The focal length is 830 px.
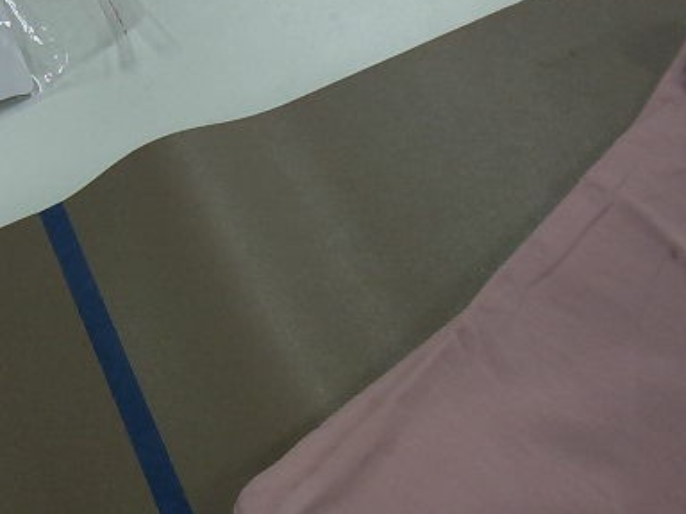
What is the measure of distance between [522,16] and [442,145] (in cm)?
7.3

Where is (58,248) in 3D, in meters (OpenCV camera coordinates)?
(-0.109, -0.003, 0.311)

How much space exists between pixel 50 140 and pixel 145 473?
0.263 meters

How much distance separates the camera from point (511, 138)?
1.086ft

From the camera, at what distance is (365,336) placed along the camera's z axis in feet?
0.955

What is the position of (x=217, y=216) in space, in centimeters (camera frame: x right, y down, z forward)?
(-4.8, -1.5, 31.6)

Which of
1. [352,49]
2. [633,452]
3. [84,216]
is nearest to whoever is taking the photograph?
[633,452]

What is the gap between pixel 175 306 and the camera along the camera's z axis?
299 millimetres

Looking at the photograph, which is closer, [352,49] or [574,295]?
[574,295]

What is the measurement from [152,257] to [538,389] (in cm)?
14.6

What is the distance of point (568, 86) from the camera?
1.123ft

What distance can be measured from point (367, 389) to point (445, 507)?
4.6 cm

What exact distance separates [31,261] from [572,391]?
0.660 feet

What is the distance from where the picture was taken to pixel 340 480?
10.44 inches

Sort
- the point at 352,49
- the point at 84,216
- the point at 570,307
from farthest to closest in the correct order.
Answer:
the point at 352,49 > the point at 84,216 > the point at 570,307

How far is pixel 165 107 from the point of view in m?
0.476

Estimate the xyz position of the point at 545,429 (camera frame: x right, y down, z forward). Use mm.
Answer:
(66, 56, 273)

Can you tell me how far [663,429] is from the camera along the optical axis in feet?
0.893

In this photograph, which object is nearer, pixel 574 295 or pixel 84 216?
pixel 574 295

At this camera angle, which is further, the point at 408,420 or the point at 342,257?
the point at 342,257

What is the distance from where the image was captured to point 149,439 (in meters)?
0.274

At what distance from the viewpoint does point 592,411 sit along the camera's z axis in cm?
27.6

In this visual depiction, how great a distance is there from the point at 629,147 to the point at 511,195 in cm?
4.9
